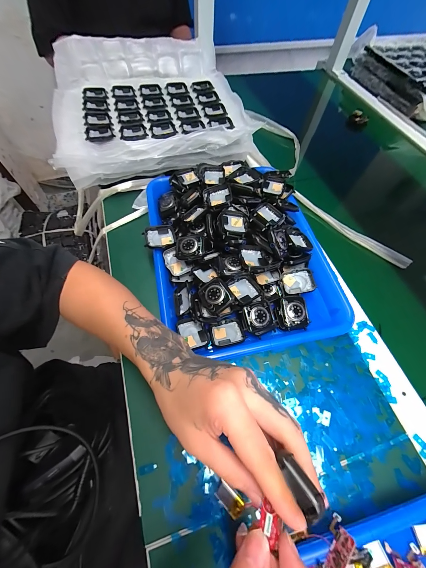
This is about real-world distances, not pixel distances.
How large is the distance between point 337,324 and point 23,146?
1.67 m

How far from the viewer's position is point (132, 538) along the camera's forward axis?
308mm

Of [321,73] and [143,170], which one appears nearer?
[143,170]

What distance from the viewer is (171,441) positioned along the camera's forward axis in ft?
0.83

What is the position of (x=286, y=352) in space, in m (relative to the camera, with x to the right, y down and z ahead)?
(0.097, 0.090, 0.305)

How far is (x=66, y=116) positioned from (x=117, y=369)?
485 mm

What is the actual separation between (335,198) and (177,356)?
1910mm

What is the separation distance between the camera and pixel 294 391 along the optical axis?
0.28 metres

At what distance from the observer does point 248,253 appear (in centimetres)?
32.4

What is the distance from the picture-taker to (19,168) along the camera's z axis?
3.857 ft

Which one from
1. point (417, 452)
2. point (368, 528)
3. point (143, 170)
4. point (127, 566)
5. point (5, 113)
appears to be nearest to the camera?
point (368, 528)

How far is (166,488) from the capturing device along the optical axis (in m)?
0.24

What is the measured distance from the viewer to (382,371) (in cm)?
29.7

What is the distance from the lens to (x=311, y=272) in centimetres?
33.3

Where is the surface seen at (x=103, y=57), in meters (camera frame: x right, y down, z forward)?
(-0.249, -0.515, 0.526)

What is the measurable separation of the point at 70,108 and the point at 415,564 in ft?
2.55

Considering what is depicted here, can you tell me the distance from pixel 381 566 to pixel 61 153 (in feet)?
2.07

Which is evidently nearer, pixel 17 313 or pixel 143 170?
pixel 17 313

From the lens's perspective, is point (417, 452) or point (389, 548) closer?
point (389, 548)

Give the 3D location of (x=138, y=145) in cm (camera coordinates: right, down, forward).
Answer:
(-12.7, -23.6, 39.4)

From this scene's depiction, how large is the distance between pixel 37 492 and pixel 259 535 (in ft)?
0.92

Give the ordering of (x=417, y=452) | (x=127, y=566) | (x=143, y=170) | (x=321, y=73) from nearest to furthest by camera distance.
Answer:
(x=417, y=452) → (x=127, y=566) → (x=143, y=170) → (x=321, y=73)

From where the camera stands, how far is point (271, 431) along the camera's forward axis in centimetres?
16.1
